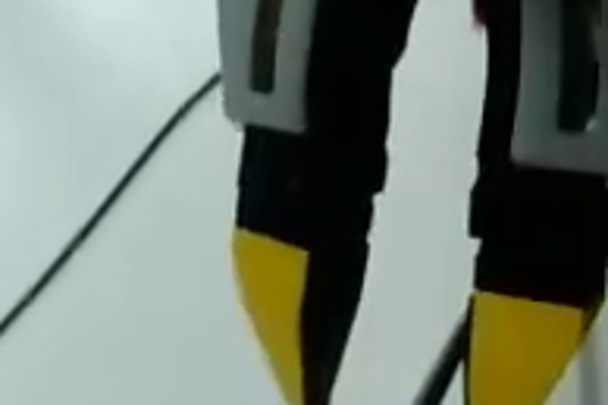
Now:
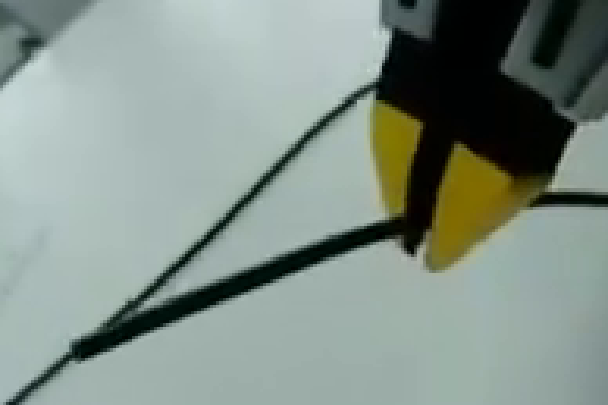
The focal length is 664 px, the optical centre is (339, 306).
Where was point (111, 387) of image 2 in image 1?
[3, 399]
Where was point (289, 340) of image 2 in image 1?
[170, 332]
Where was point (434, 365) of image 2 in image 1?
hidden
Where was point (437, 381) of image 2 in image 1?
hidden
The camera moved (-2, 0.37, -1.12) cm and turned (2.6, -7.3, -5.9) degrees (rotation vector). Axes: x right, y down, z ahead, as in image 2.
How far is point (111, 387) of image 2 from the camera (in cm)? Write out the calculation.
Same point in image 1: (3, 399)
Lens distortion: too large to triangulate
Depth ≈ 39.8 cm
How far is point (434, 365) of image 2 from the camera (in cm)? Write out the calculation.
Same point in image 1: hidden, so can't triangulate
Depth ≈ 31.2 cm
